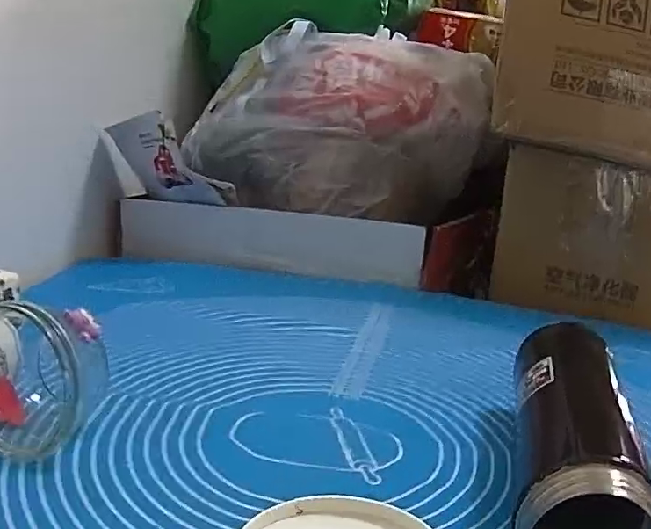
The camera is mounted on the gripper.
The estimated depth of the black flask @ [582, 443] from the camera is 25.0cm.
Seen from the camera, the blue mat @ [192, 426] lies at a depth of 36.4cm.
The z-distance from the camera to the point at [413, 199] is 74.5cm.
Looking at the point at [270, 57] and the point at [350, 413], the camera sits closer to the point at [350, 413].
